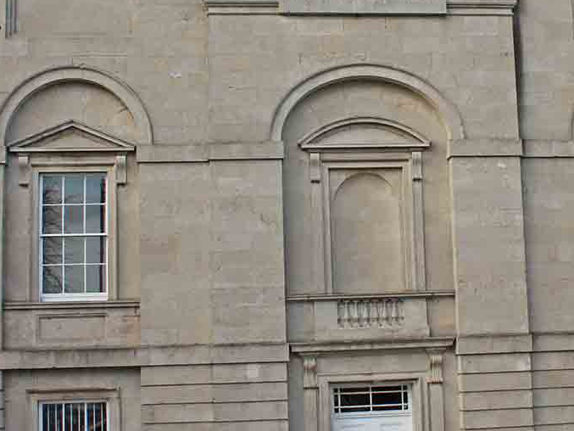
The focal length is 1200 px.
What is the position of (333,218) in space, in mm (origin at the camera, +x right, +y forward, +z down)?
(780, 20083, 49)

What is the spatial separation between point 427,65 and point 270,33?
2703mm

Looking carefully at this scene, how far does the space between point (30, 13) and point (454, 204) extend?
766 centimetres

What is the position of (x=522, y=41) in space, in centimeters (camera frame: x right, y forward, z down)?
(409, 2056, -301)

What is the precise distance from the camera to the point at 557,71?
67.4ft

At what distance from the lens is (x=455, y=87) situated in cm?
2019

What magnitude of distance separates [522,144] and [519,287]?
95.5 inches

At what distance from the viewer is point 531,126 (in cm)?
2031

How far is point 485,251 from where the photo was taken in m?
19.8

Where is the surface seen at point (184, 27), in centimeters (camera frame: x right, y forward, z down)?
(-171, 2023, -314)

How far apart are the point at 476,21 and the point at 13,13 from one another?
7.73 m

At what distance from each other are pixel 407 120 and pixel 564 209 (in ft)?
10.1

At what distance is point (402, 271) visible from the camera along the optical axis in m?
20.0

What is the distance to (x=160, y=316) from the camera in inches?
766

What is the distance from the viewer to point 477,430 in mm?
19452

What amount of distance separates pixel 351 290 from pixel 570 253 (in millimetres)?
3781

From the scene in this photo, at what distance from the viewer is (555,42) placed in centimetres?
2062

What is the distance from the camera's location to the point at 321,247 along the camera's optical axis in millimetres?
19863
